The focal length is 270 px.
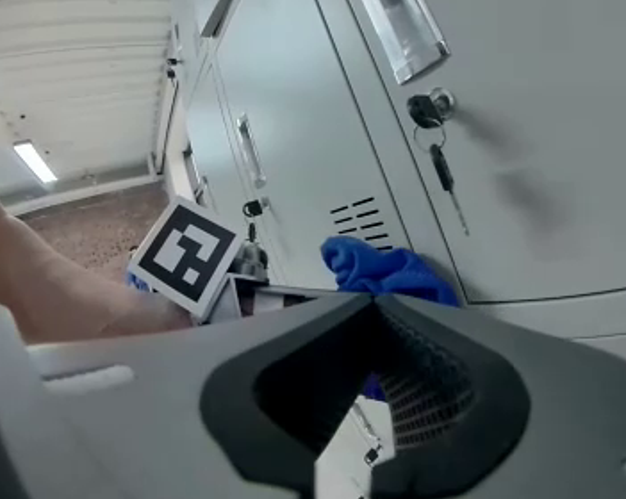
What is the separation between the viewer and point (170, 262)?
0.608 feet

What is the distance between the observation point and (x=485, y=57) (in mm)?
100

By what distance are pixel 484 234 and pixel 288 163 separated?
0.734 ft

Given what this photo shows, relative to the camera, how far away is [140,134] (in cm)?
321.1

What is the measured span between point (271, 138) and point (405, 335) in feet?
0.943

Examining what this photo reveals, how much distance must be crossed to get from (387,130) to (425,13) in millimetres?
86

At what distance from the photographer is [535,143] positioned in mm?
101

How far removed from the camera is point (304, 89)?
0.230m

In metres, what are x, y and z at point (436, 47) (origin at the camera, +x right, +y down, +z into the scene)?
(0.071, -0.118, 0.118)

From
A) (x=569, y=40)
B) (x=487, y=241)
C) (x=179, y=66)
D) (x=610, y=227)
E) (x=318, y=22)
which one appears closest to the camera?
(x=569, y=40)

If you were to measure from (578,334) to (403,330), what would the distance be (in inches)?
5.45

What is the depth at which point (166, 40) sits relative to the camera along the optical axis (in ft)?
5.884

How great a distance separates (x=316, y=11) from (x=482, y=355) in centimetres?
26.5

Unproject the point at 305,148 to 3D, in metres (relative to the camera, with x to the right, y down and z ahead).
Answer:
(-0.010, -0.101, 0.263)

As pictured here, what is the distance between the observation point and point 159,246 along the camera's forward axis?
188 millimetres

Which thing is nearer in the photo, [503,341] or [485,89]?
[503,341]

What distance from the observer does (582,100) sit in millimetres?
74

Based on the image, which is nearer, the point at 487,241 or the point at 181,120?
the point at 487,241

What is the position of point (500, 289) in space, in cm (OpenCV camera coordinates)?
(12.0, 3.4, 15.7)

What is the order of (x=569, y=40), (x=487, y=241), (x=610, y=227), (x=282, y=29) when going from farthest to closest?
(x=282, y=29)
(x=487, y=241)
(x=610, y=227)
(x=569, y=40)

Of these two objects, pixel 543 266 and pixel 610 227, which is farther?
pixel 543 266

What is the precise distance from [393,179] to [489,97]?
0.092 metres

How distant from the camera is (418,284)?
0.612 feet
